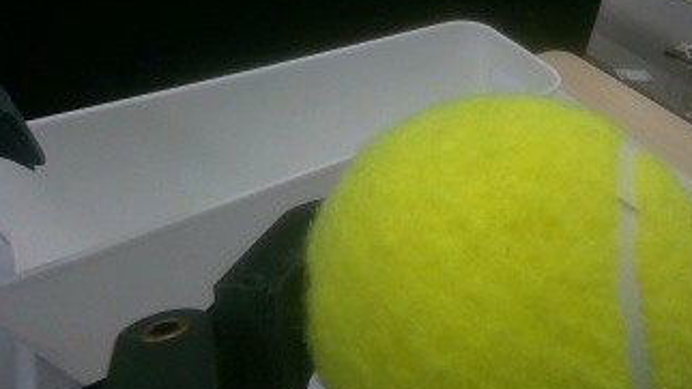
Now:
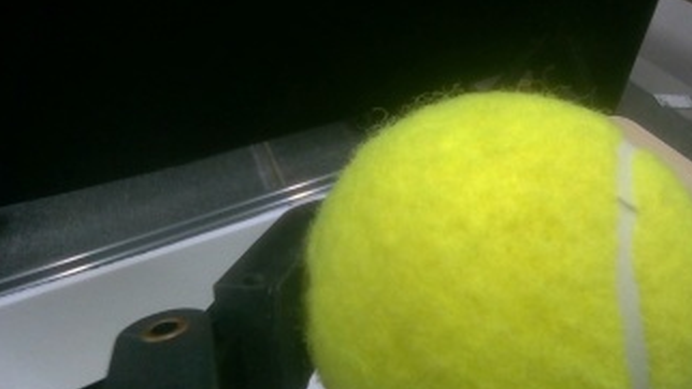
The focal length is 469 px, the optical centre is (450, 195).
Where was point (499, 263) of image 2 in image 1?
moved
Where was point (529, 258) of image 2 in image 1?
moved
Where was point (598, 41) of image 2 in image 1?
[557, 14]
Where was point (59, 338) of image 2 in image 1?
[65, 171]
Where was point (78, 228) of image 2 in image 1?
hidden
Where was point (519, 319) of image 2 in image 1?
moved
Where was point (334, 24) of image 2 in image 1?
out of view
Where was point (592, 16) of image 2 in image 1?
out of view
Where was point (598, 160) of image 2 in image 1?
on the gripper
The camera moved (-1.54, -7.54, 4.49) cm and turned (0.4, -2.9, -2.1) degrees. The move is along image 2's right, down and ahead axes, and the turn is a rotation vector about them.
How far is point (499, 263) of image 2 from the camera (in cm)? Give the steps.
In image 1: it moved, so can't triangulate
Estimated depth: about 5.2 cm
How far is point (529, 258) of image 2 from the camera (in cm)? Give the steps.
In image 1: it moved, so can't triangulate
Estimated depth: about 5.2 cm
